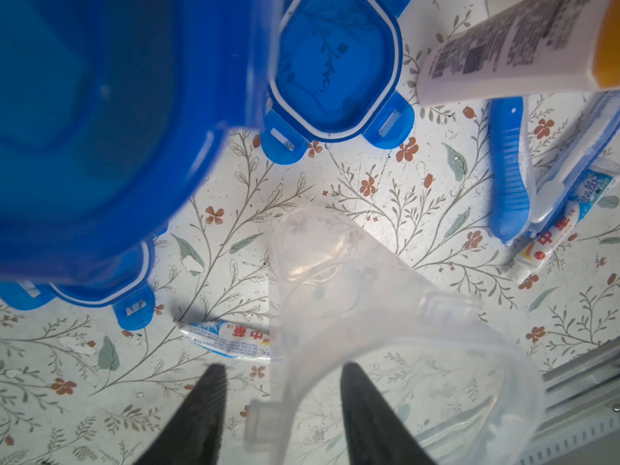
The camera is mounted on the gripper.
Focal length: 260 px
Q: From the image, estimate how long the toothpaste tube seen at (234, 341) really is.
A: I'd say 73 mm.
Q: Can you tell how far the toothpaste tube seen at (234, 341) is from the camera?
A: That's 217 mm.
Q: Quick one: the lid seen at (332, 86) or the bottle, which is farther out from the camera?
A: My answer is the lid.
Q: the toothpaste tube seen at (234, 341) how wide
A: The toothpaste tube seen at (234, 341): about 28 mm.
